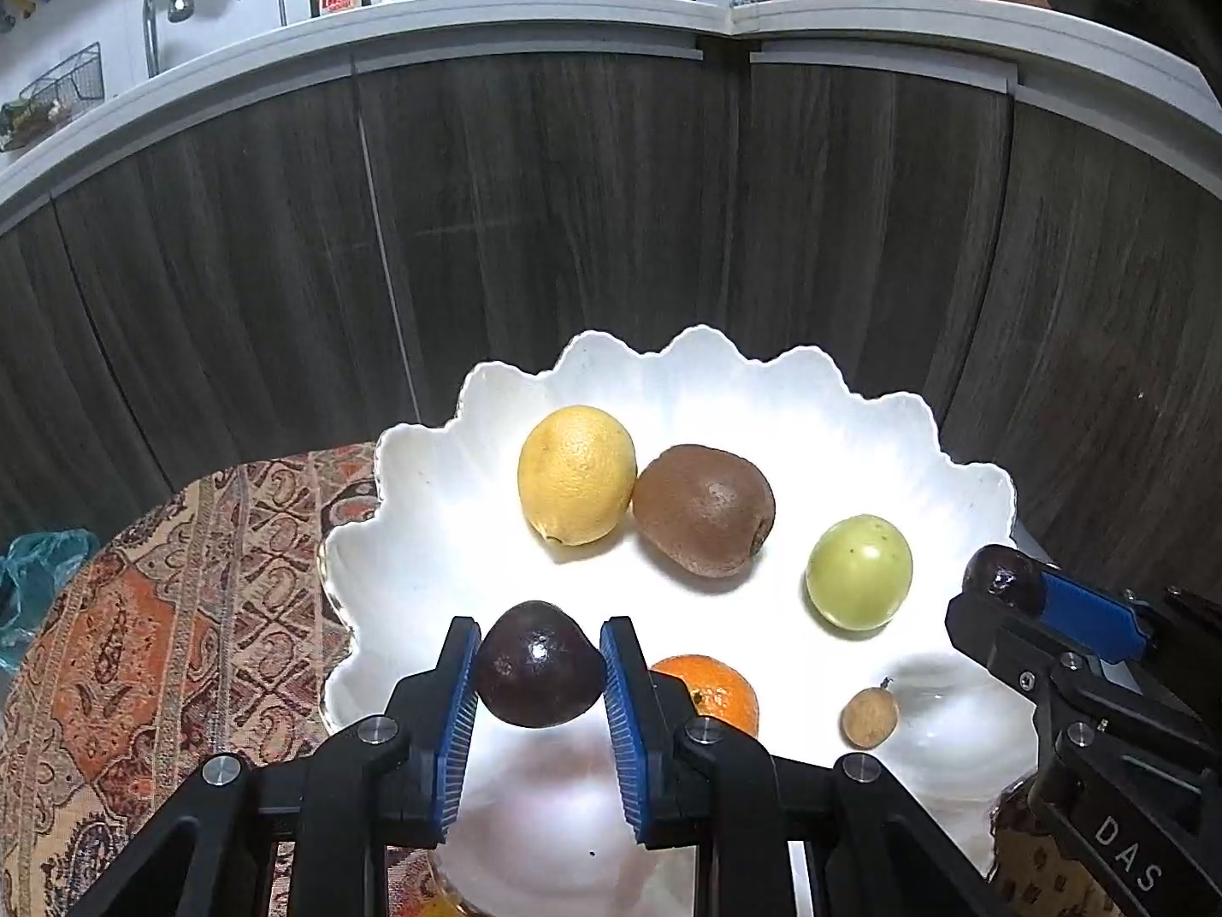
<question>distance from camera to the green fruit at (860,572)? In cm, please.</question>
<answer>About 18 cm</answer>
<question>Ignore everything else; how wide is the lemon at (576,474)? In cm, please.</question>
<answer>About 5 cm</answer>
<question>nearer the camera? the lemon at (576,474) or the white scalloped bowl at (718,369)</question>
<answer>The lemon</answer>
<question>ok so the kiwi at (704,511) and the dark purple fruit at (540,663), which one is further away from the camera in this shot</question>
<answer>The kiwi</answer>
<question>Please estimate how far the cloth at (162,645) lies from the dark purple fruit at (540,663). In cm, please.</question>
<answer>About 23 cm</answer>
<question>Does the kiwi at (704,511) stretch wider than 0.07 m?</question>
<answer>No</answer>
